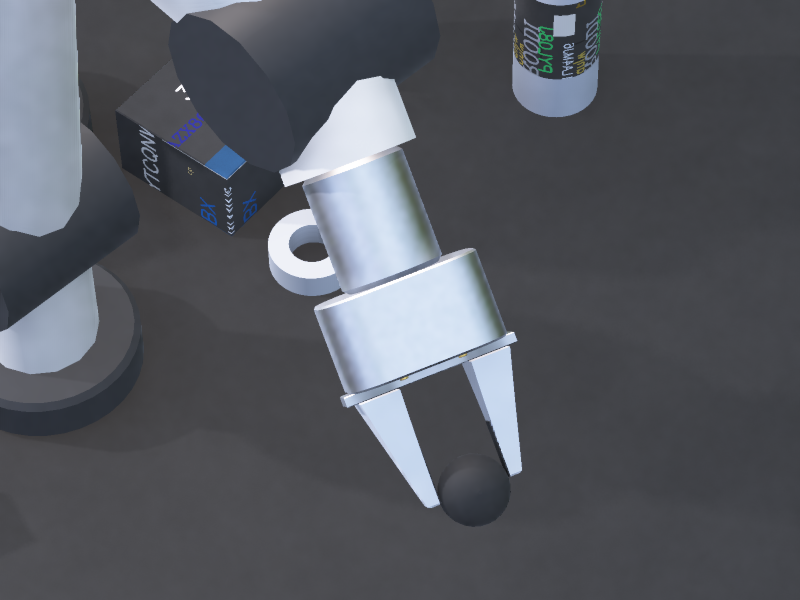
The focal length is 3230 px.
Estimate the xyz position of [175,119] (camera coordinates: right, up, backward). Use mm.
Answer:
(-151, 122, -2180)

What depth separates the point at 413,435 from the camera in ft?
5.71

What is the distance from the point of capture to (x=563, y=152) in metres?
2.24

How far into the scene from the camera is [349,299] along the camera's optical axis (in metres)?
1.72

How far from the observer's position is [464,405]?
211.1cm

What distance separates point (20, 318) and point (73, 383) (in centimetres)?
9.7

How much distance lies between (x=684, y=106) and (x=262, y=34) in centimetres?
64.4

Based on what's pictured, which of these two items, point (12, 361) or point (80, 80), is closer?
point (12, 361)

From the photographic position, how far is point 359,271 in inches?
67.87

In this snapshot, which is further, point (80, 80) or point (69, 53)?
point (80, 80)

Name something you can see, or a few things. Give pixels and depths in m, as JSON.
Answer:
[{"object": "ball", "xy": [474, 490], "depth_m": 1.736}]

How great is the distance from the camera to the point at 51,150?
190.9 cm

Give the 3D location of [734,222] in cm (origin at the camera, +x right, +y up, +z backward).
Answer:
(22.8, 5.3, -220.1)

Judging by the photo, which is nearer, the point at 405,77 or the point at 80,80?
the point at 405,77

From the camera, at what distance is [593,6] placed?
85.99 inches

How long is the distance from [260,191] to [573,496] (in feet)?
1.03

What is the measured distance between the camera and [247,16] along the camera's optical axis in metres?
1.69

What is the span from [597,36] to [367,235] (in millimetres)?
543
